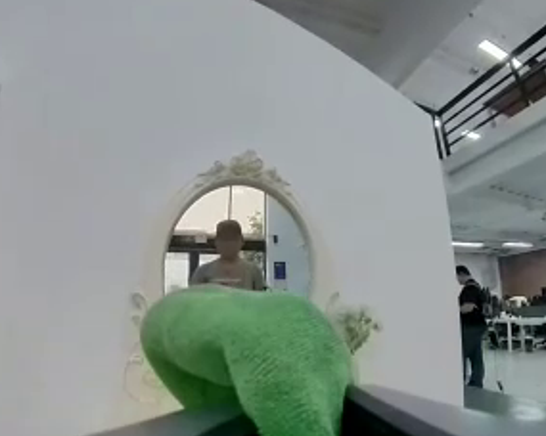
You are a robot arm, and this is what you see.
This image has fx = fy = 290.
1. Between the spot at [529, 190] and the spot at [131, 283], which is nearer the lens?
The spot at [131, 283]
2. In terms of distance from the camera, by what margin does the spot at [389, 186] exceed the spot at [242, 322]?
106.3 cm
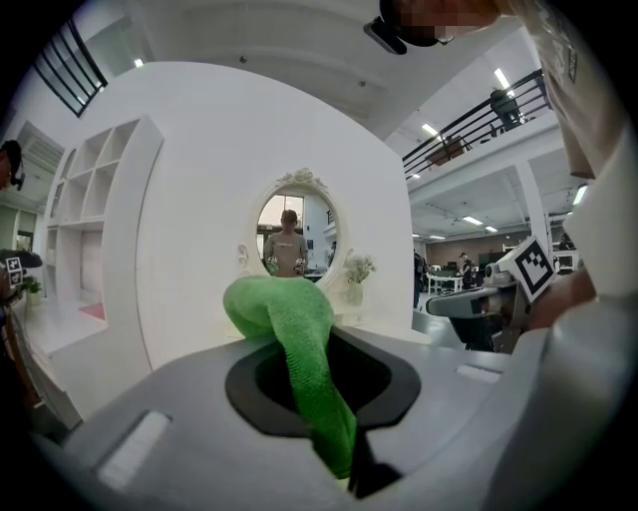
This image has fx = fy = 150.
3. Between the spot at [448, 250] and the spot at [442, 163], which is nearer the lens?
The spot at [442, 163]
4. In terms of distance from the camera, by what margin does the spot at [394, 147] exceed the spot at [288, 185]?
353.3 cm
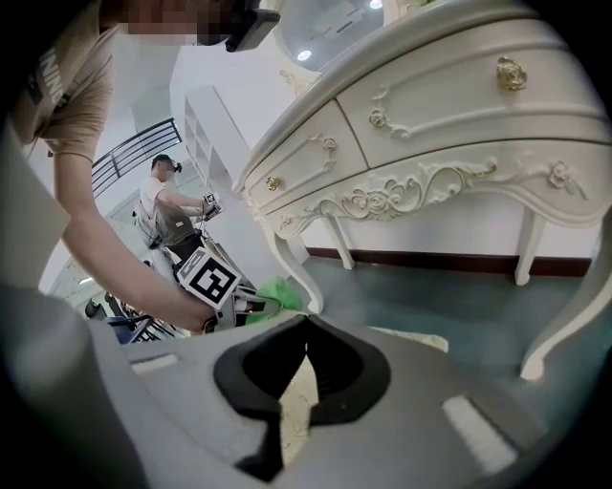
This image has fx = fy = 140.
5. Between the spot at [420, 224] and the spot at [350, 190], which is nearer the lens?
The spot at [350, 190]
6. In terms of distance from the camera, by what margin does the spot at [329, 252] exceed the spot at [213, 314]?
97.8 cm
